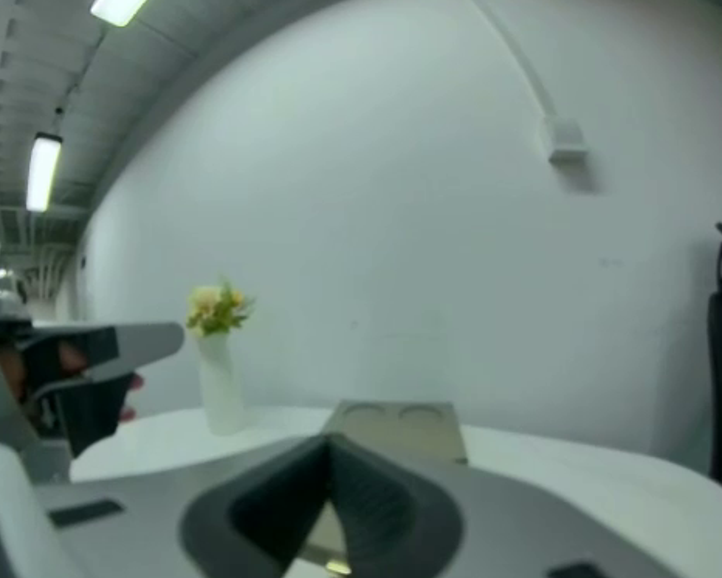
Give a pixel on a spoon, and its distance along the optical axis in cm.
I can't spot any spoon.
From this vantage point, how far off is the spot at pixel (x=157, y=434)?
~34.8 cm
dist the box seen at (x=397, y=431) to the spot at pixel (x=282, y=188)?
~66.1 cm
